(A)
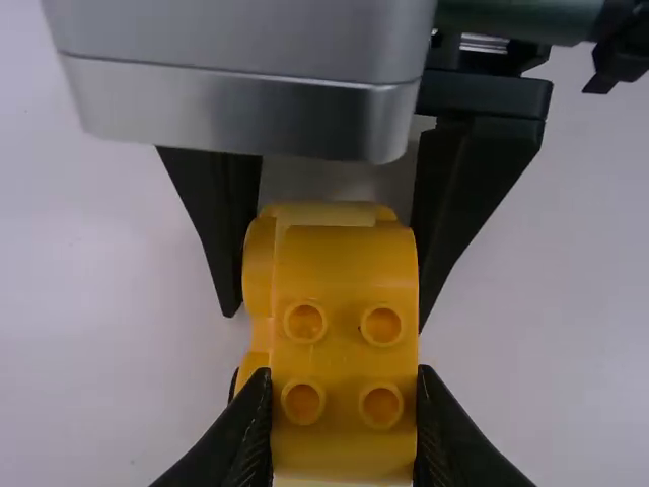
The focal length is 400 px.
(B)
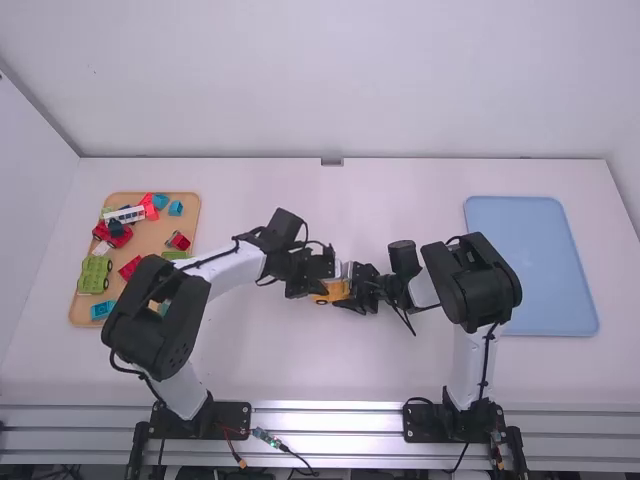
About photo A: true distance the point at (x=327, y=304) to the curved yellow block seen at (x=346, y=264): 10 mm.
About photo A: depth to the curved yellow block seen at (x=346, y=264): 89 mm.
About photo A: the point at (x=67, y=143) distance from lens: 174 mm.
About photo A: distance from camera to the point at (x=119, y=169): 171 mm.
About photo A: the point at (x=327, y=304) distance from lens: 86 mm.
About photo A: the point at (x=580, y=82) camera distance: 179 mm.
